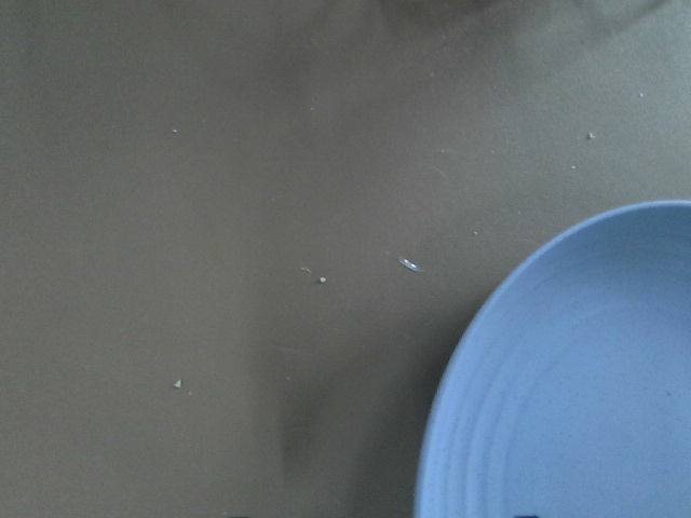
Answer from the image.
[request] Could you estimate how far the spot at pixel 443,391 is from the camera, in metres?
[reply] Approx. 0.191 m.
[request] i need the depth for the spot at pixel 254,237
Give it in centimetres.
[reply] Approx. 18.8 cm.
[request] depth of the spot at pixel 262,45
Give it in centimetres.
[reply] Approx. 19.8 cm.
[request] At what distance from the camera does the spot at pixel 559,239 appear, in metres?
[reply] Approx. 0.200 m.
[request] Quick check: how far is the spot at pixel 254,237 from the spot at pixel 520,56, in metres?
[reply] Approx. 0.144 m.
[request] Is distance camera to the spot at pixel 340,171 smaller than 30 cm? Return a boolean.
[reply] True
